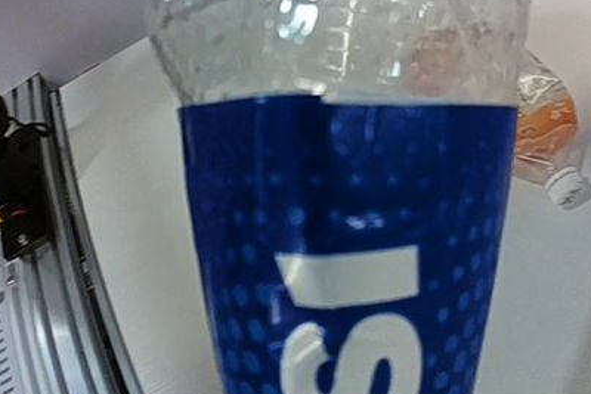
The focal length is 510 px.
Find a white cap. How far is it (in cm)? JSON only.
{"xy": [568, 188], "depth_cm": 36.8}
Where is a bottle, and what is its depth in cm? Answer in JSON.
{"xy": [384, 158], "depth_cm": 4.6}
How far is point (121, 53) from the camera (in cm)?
65.0
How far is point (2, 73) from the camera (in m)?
0.629
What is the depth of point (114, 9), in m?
0.673
